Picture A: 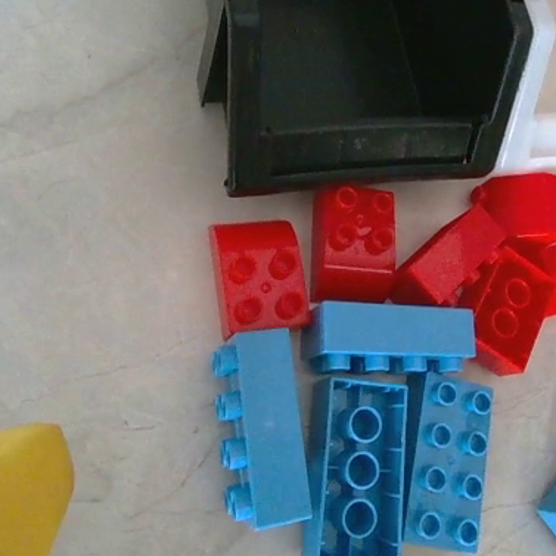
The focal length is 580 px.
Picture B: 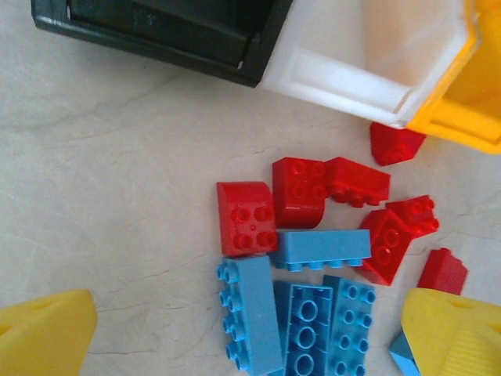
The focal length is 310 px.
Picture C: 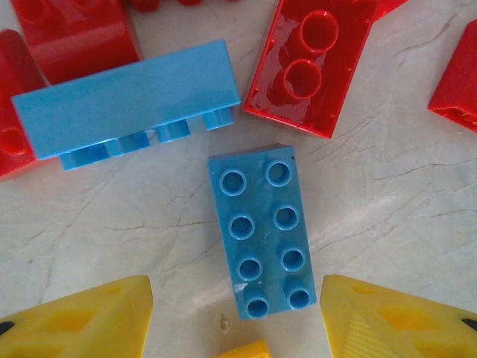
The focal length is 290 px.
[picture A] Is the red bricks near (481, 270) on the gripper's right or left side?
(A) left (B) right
B
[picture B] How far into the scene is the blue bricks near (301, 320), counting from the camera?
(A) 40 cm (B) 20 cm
B
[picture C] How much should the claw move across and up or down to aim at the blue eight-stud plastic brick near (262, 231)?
Right 1 cm and up 1 cm
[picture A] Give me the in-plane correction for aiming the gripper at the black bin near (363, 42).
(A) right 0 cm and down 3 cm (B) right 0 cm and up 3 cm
B
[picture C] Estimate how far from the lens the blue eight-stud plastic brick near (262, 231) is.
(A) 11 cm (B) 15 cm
A
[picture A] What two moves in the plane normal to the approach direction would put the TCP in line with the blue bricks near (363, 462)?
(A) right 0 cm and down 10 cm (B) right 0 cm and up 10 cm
A
